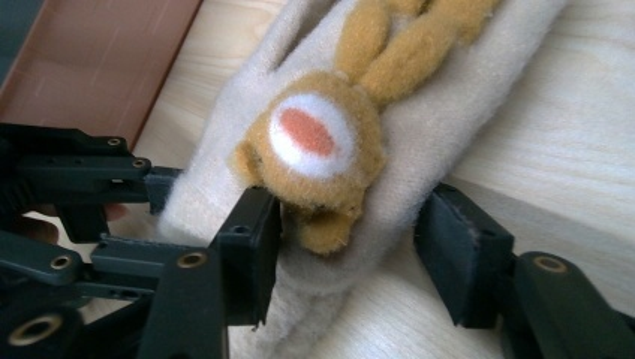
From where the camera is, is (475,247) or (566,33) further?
(566,33)

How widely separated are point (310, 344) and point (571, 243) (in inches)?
3.47

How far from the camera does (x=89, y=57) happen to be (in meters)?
0.19

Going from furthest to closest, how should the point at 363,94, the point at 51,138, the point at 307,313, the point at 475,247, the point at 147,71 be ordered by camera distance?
1. the point at 147,71
2. the point at 51,138
3. the point at 307,313
4. the point at 363,94
5. the point at 475,247

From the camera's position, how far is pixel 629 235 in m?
0.08

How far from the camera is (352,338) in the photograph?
113mm

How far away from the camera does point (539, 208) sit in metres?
0.09

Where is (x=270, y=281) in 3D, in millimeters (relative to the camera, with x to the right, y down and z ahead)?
(-11, 25, 79)

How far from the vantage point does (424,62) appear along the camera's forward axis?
0.280 ft

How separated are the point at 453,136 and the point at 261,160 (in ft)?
0.17

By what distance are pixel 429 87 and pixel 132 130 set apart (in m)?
0.21

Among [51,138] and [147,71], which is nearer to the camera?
[51,138]

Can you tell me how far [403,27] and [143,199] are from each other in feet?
0.42

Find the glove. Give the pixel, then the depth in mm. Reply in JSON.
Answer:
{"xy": [450, 112], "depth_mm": 90}

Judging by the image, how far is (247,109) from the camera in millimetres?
116

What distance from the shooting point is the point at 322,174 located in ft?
0.27

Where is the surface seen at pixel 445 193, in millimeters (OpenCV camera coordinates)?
(33, 4, 83)

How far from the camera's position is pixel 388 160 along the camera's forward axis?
91mm
